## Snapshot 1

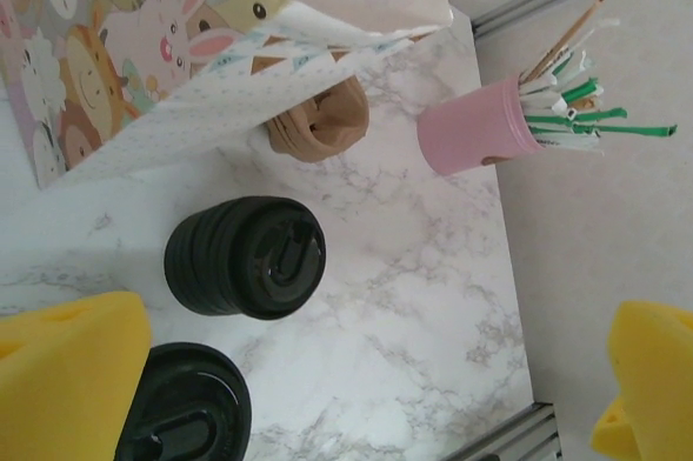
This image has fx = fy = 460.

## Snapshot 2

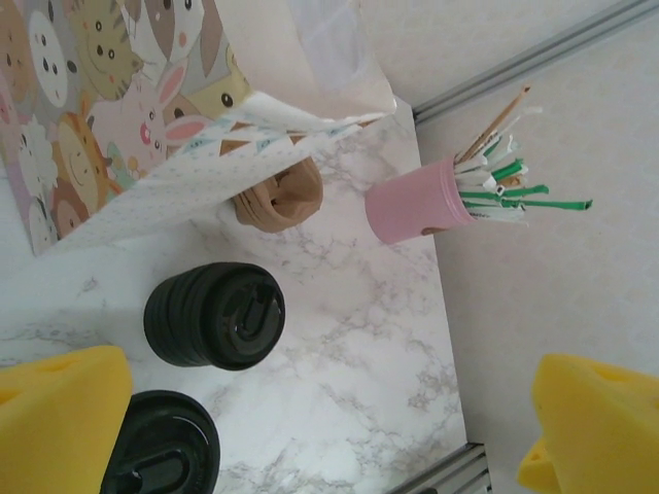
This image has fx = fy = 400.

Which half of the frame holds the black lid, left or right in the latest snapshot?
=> Left.
